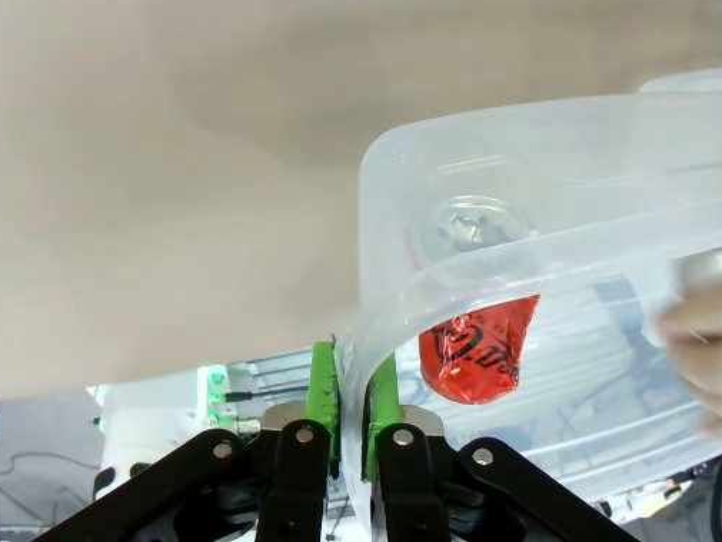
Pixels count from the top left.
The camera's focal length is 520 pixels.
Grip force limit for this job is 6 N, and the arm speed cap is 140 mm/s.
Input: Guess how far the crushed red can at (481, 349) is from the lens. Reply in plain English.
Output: Estimated at 23.7 cm.
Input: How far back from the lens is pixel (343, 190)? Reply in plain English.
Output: Its depth is about 34.9 cm.
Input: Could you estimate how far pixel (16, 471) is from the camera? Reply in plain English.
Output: The camera is 214.9 cm from pixel (16, 471).
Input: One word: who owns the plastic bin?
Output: Unknown
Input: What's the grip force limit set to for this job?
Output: The grip force limit is 6 N.
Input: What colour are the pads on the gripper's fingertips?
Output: Bright green
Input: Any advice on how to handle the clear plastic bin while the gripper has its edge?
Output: Keep a firm grip on the rim and move it slowly and level so the contents don't slide or tip out.
